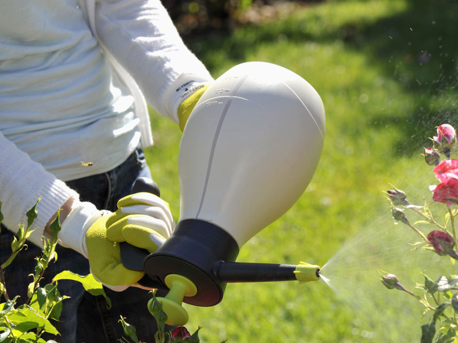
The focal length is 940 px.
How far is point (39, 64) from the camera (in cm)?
139.0
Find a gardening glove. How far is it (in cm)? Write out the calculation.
Position in the image: (115, 230)
Edges: (81, 252), (169, 211)
Apparent span = √((169 - 81)² + (252 - 211)²) = 97 px
True span ≈ 12.1 cm
Depth = focal length × true span / apparent span = 940 × 12.1 / 97 = 117.3 cm
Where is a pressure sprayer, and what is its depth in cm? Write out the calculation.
Position in the image: (234, 184)
Edges: (171, 324), (287, 70)
Apparent span = √((287 - 171)² + (324 - 70)²) = 279 px
True span ≈ 33.1 cm
Depth = focal length × true span / apparent span = 940 × 33.1 / 279 = 111.5 cm
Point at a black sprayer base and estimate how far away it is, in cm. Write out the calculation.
Position in the image: (194, 258)
Edges: (145, 272), (237, 246)
Apparent span = √((237 - 145)² + (272 - 246)²) = 96 px
True span ≈ 10.9 cm
Depth = focal length × true span / apparent span = 940 × 10.9 / 96 = 106.7 cm
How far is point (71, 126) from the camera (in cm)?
140.8
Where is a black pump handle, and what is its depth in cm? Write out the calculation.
Position in the image: (125, 248)
Edges: (131, 269), (147, 178)
Apparent span = √((147 - 131)² + (269 - 178)²) = 92 px
True span ≈ 11.2 cm
Depth = focal length × true span / apparent span = 940 × 11.2 / 92 = 114.4 cm
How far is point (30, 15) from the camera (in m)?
1.35
